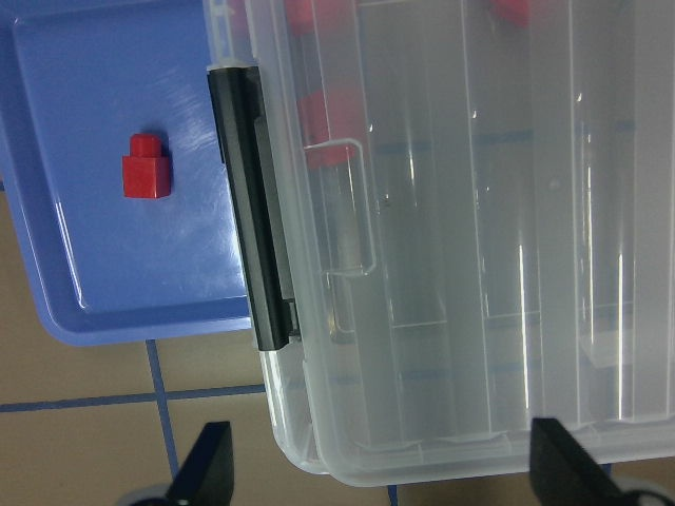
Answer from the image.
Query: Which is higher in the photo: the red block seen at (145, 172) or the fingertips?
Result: the red block seen at (145, 172)
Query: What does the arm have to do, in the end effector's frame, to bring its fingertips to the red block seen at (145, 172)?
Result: left 19.1 centimetres, then up 10.0 centimetres, then forward 29.3 centimetres
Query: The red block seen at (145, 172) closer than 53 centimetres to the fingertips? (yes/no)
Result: yes
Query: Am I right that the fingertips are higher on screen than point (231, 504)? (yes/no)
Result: yes
